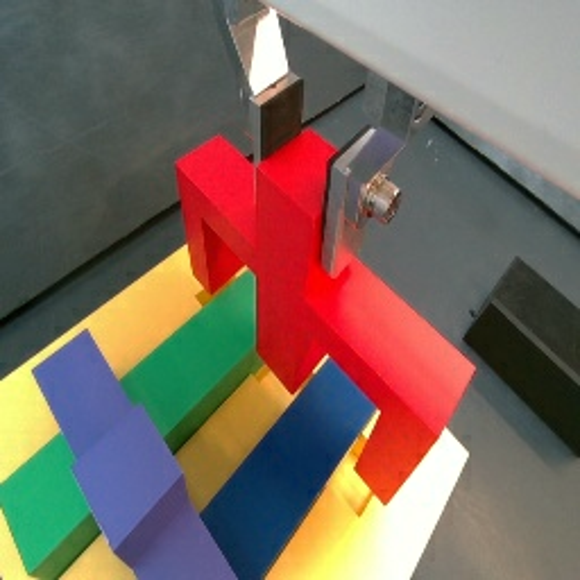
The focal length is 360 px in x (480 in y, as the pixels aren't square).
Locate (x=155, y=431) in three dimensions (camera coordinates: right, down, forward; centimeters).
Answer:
(-5.1, 4.2, 14.1)

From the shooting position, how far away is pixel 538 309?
0.351 m

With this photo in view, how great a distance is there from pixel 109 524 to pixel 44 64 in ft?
0.969

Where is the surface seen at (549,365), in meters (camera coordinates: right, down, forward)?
(0.222, 0.046, 0.293)

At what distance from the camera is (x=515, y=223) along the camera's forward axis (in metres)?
0.444

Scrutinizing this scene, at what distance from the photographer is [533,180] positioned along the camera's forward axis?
46.5cm

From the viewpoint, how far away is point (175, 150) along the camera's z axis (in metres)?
0.364

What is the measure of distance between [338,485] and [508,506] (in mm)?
151

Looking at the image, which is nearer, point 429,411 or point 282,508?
point 429,411

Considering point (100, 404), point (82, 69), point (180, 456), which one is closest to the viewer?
point (100, 404)

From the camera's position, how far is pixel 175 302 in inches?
10.19

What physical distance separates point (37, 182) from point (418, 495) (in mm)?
340

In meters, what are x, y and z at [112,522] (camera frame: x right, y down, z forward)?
(-0.060, 0.061, 0.124)

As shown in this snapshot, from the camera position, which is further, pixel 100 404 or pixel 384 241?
pixel 384 241

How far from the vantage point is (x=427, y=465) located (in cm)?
22.8

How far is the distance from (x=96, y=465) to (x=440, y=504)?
0.639ft

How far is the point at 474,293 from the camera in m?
0.378

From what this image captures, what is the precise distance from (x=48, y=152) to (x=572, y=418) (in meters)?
0.472

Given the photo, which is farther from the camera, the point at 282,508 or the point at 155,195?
the point at 155,195

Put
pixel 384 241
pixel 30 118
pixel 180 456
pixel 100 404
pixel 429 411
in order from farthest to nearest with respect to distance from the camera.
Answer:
1. pixel 384 241
2. pixel 30 118
3. pixel 180 456
4. pixel 100 404
5. pixel 429 411

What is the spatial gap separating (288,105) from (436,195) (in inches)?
14.32

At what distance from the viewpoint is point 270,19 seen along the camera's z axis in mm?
125

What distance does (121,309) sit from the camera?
0.249m
